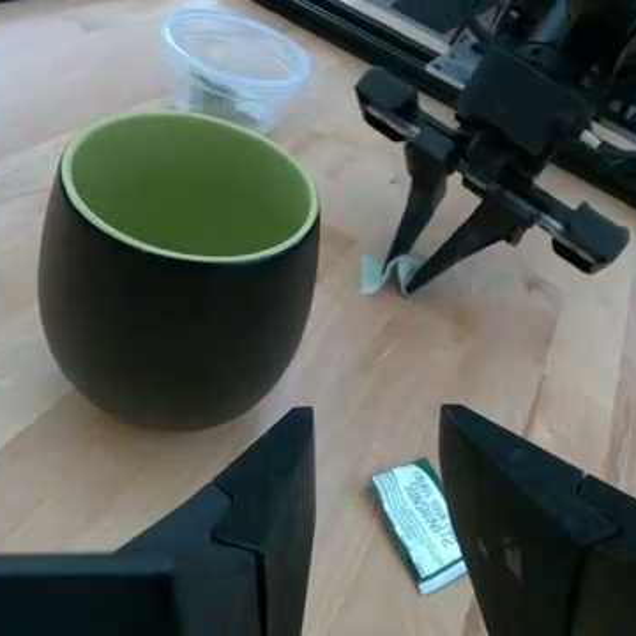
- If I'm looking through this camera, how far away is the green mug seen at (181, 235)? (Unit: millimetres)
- 239 millimetres or so.
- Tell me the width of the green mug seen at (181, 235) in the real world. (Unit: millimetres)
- roughly 92 millimetres
